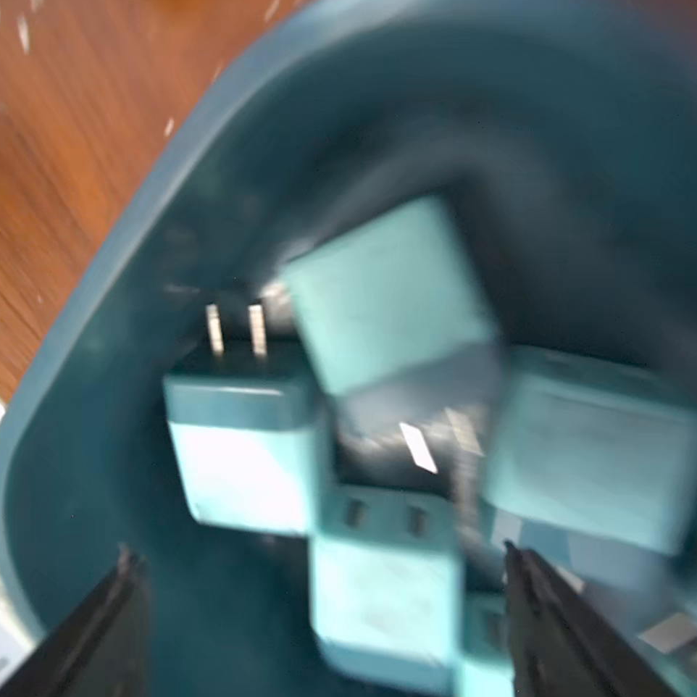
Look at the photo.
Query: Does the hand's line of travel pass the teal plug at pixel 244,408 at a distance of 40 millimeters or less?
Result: Yes.
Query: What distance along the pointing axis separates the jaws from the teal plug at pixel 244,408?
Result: 36 millimeters.
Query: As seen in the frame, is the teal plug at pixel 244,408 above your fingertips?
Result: Yes.
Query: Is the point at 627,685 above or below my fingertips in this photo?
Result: Below.
